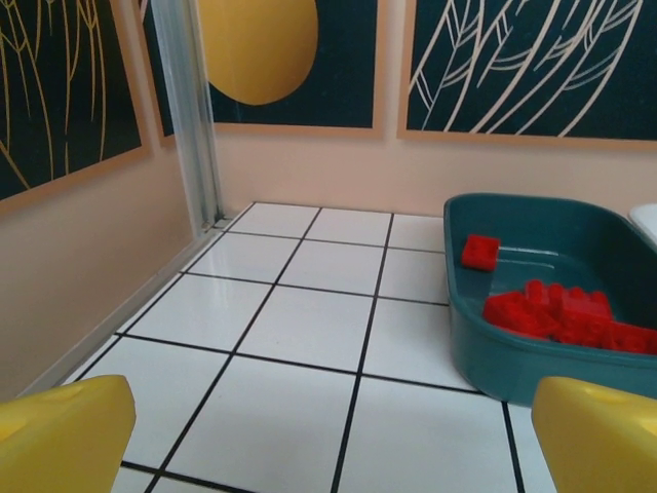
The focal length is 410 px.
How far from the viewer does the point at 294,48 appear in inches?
19.14

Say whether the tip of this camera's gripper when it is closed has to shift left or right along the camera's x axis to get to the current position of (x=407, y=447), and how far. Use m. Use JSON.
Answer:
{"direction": "right", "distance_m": 0.047}

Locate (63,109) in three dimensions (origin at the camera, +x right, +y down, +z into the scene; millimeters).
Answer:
(-236, -125, 360)

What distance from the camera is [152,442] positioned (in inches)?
9.74

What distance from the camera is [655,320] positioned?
0.990 feet

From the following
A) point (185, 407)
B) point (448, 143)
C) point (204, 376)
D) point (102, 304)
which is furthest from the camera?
point (448, 143)

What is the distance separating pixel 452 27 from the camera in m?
0.439

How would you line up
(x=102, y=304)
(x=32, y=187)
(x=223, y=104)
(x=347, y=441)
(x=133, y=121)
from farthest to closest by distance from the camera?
(x=223, y=104), (x=133, y=121), (x=102, y=304), (x=32, y=187), (x=347, y=441)

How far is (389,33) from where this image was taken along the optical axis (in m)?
0.455

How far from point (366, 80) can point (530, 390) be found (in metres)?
0.379

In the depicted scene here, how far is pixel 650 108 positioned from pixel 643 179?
3.11 inches

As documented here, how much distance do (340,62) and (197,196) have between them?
264 mm

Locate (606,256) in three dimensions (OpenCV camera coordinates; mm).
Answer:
(267, 7, 384)

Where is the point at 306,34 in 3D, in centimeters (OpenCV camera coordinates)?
(-2.4, -25.2, 47.5)

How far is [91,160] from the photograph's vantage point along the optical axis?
0.396m

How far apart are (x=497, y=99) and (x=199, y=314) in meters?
0.397

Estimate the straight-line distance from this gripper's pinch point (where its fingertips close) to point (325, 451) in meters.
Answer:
0.171

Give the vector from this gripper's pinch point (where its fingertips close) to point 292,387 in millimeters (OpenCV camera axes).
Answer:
(-26, 63, 192)

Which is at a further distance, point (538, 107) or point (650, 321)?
point (538, 107)

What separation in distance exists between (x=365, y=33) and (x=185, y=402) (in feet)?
1.380

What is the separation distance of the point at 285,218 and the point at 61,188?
0.847ft

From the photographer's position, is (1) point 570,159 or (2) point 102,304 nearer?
(2) point 102,304

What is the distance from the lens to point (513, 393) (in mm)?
258

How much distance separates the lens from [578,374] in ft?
0.765

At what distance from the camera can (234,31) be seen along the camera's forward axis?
492 millimetres

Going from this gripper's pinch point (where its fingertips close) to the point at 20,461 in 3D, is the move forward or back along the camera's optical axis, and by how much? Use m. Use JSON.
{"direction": "back", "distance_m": 0.032}

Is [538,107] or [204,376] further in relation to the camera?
[538,107]
